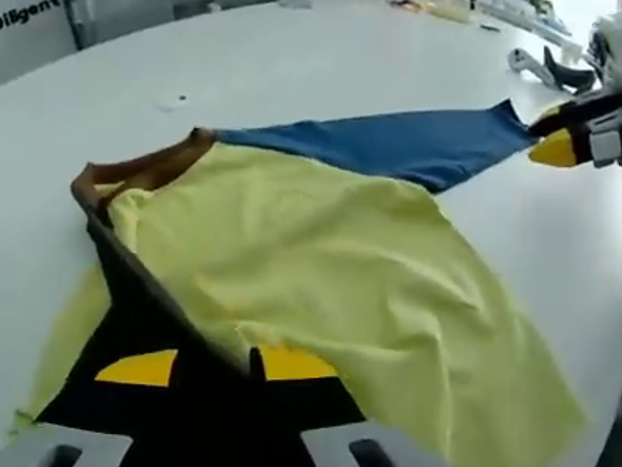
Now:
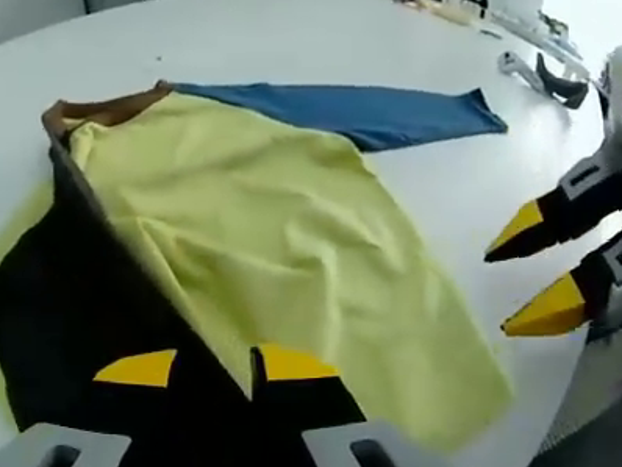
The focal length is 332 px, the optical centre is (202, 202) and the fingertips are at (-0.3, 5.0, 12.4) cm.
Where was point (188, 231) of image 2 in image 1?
[293, 330]
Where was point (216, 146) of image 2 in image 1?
[287, 209]
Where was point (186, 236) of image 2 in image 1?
[293, 336]
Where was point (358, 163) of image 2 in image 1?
[435, 211]
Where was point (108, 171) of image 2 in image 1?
[167, 251]
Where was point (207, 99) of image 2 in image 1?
[256, 148]
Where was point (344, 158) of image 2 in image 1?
[420, 207]
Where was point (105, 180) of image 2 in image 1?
[167, 265]
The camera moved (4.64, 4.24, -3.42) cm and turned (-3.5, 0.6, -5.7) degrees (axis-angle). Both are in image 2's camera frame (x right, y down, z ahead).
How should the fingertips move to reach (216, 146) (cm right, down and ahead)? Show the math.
Match in image 1: (287, 209)
Lens distortion: small
Without the rotation = (287, 209) rotated by (3.5, -0.6, 5.7) degrees = (283, 197)
Parallax in x = 283 - 216 = 67 px
Pixels from centre = 283 - 202 = 81 px
Depth = (focal length · move right - pixels from centre · move ahead) / parallax = (332 · 4.64 - 81 · (-3.42)) / 67 = (1540.48 - (-277.02)) / 67 = 1817.5 / 67 = 27.1 cm
Right of the camera = (x - centre x) · depth / focal length = (216 - 202) · 27.1 / 332 = 1.1 cm
Down from the camera = (y - centre y) · depth / focal length = (146 - 202) · 27.1 / 332 = -4.6 cm
Offset = (right, down, depth) - fingertips = (1.1, -4.6, 27.1) - (-0.3, 5.0, 12.4) = (1.4, -9.6, 14.7) cm
Would the fingertips close on that exact spot? no
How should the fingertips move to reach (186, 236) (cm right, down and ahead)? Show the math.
Match in image 1: (293, 336)
Lens distortion: noticeable, but triangulation still works here
Without the rotation = (293, 336) rotated by (3.5, -0.6, 5.7) degrees = (275, 321)
Parallax in x = 275 - 186 = 89 px
Pixels from centre = 275 - 202 = 73 px
Depth = (focal length · move right - pixels from centre · move ahead) / parallax = (332 · 4.64 - 73 · (-3.42)) / 89 = (1540.48 - (-249.66)) / 89 = 1790.14 / 89 = 20.1 cm
Right of the camera = (x - centre x) · depth / focal length = (186 - 202) · 20.1 / 332 = -1.0 cm
Down from the camera = (y - centre y) · depth / focal length = (236 - 202) · 20.1 / 332 = 2.1 cm
Offset = (right, down, depth) - fingertips = (-1.0, 2.1, 20.1) - (-0.3, 5.0, 12.4) = (-0.7, -2.9, 7.7) cm
Would the fingertips close on that exact spot? no
